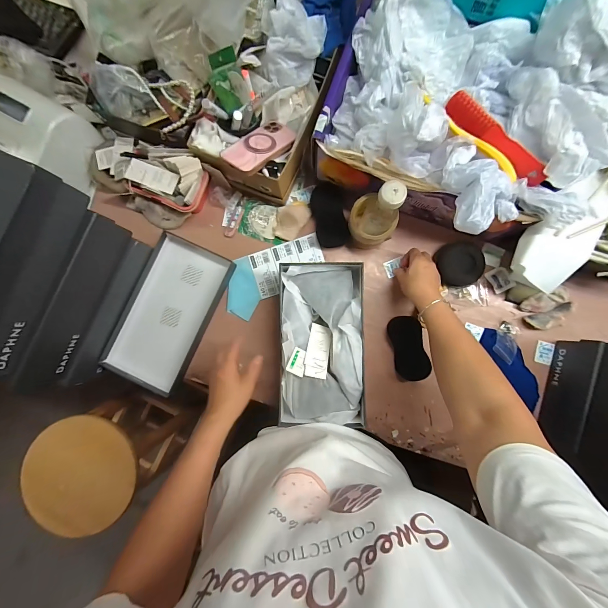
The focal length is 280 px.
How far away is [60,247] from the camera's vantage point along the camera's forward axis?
0.422 meters

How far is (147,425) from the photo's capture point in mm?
1216

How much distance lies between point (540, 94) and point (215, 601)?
684mm

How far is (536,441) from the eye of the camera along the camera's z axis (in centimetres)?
30.3

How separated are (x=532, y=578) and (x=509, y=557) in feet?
0.058

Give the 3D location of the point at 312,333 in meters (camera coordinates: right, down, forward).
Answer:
(0.016, 0.055, 0.534)

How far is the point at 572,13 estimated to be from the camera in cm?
36.2

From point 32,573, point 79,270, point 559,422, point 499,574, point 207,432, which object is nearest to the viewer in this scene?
point 499,574

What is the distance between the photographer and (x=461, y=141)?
1.439ft

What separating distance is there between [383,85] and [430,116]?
13.7 centimetres

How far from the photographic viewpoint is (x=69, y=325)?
48.3cm

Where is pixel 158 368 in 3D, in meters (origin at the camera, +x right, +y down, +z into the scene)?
(-0.298, 0.131, 0.582)

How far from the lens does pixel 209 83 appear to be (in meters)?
0.509

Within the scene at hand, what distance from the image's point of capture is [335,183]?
561 millimetres

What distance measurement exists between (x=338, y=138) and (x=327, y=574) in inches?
23.28

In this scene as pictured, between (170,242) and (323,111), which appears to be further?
(170,242)

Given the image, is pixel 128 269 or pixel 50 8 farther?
pixel 50 8

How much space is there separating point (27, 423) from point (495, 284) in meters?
1.894

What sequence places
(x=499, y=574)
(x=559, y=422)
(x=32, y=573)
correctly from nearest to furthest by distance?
1. (x=499, y=574)
2. (x=559, y=422)
3. (x=32, y=573)

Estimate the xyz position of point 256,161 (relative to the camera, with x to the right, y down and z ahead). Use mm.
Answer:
(-83, -249, 498)

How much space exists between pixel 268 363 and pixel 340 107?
503 millimetres

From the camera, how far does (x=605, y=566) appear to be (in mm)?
183

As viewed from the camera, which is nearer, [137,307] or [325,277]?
[325,277]
